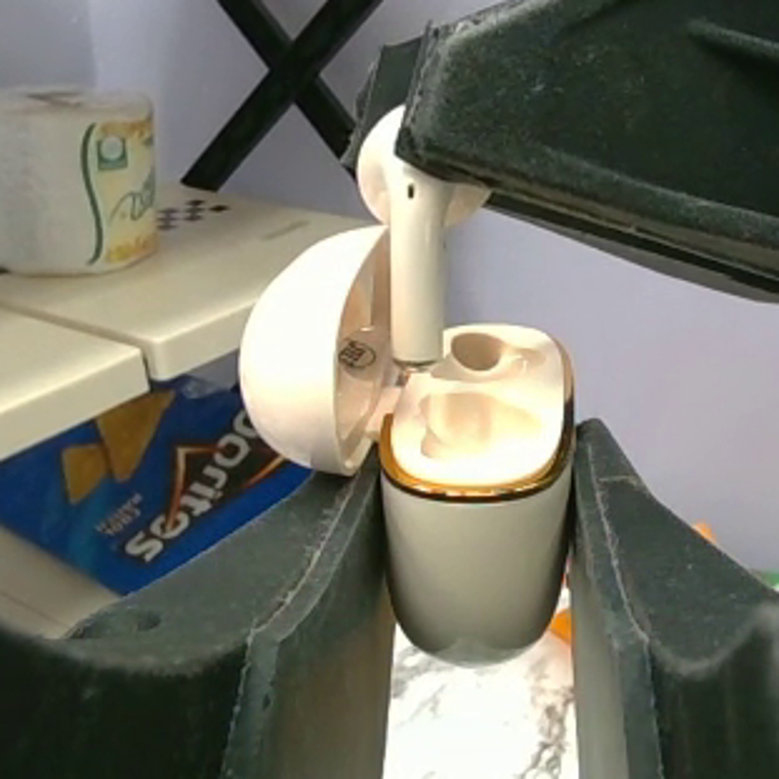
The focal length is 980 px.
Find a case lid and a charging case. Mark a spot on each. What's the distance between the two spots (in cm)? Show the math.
Case lid: at (316, 369), depth ~ 10.8 cm
Charging case: at (474, 432), depth ~ 11.5 cm
Gap in the image plane ~ 1.9 cm
Depth gap = 11.5 - 10.8 = 0.7 cm
Distance = sqrt(gap in the image plane**2 + depth gap**2) = sqrt(1.9**2 + 0.7**2) = 2.0 cm
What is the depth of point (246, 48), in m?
0.73
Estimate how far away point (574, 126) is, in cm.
11.0
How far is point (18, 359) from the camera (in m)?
0.45
